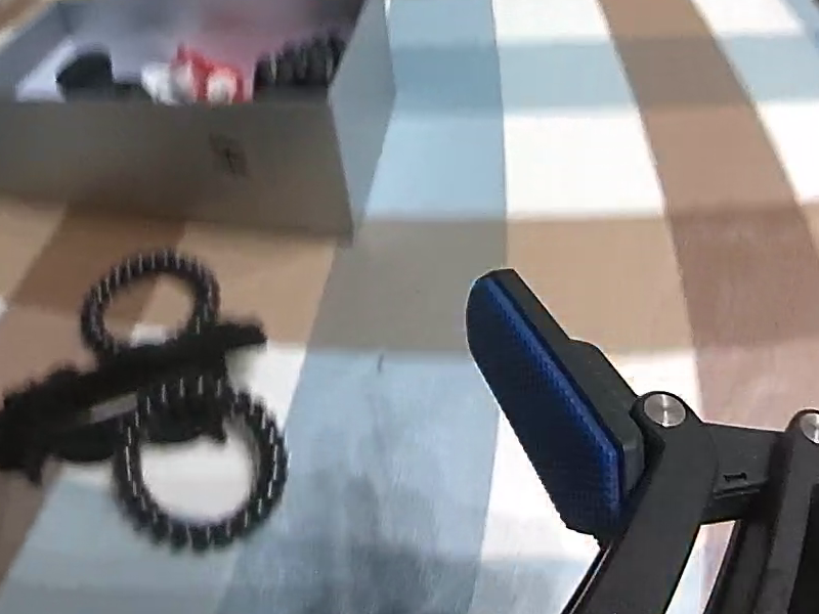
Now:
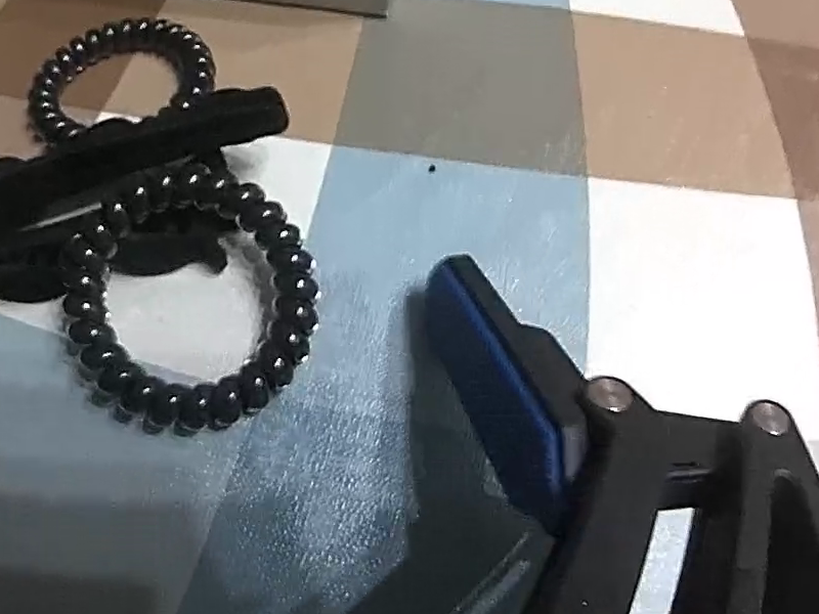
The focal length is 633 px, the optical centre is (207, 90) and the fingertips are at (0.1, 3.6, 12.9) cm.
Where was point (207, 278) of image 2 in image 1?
[213, 447]
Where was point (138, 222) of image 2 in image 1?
[163, 414]
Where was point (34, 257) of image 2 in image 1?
[90, 438]
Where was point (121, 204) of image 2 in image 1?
[150, 404]
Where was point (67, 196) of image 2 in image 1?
[112, 396]
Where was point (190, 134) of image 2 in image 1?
[200, 355]
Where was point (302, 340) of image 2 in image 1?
[276, 496]
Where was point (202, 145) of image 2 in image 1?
[209, 358]
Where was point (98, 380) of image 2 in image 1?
[136, 521]
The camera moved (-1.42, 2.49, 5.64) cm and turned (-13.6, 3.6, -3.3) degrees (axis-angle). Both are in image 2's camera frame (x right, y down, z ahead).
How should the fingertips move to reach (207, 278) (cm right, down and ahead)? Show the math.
Match in image 1: (213, 447)
Lens distortion: large, but it has little effect on this depth
Without the rotation = (213, 447) rotated by (13.6, -3.6, 3.3) degrees = (160, 269)
Disparity in x = 160 − 207 = -47 px
Pixels from centre = 160 − 207 = -47 px
Depth = (focal length × move right − pixels from centre × move ahead) ÷ disparity = (633 × (-1.42) − (-47) × 5.64) ÷ (-47) = (-898.86 − (-265.08)) ÷ (-47) = -633.78 ÷ (-47) = 13.5 cm
Right of the camera = (x − centre x) × depth ÷ focal length = (207 − 207) × 13.5 ÷ 633 = 0.0 cm
Down from the camera = (y − centre y) × depth ÷ focal length = (278 − 90) × 13.5 ÷ 633 = 4.0 cm
Offset = (right, down, depth) − fingertips = (0.0, 4.0, 13.5) − (0.1, 3.6, 12.9) = (-0.1, 0.4, 0.6) cm
Would closing now pinch that exact spot? yes
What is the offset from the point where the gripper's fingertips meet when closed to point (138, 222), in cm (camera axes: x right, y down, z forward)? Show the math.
Match in image 1: (163, 414)
Lens distortion: too large to triangulate
Estimated depth ≈ 13.1 cm
Right of the camera = (x − centre x) × depth ÷ focal length = (138 − 207) × 13.1 ÷ 633 = -1.4 cm
Down from the camera = (y − centre y) × depth ÷ focal length = (222 − 90) × 13.1 ÷ 633 = 2.7 cm
Offset = (right, down, depth) − fingertips = (-1.4, 2.7, 13.1) − (0.1, 3.6, 12.9) = (-1.5, -0.9, 0.2) cm
Would closing now pinch that exact spot? yes
